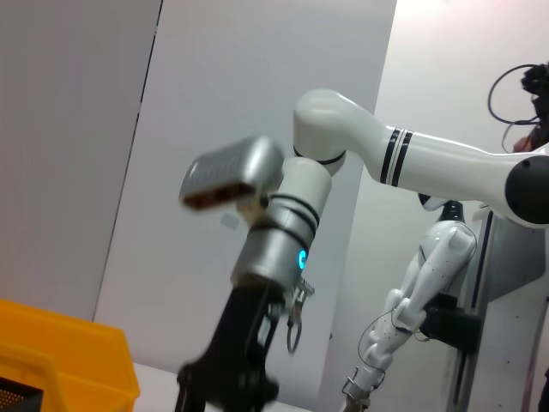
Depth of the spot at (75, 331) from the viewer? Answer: 57.7 centimetres
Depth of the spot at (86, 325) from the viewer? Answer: 57.7 centimetres
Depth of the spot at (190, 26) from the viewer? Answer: 90.8 centimetres
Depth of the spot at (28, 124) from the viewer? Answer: 87.5 centimetres
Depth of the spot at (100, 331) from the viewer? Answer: 57.4 centimetres
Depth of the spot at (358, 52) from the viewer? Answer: 88.3 centimetres
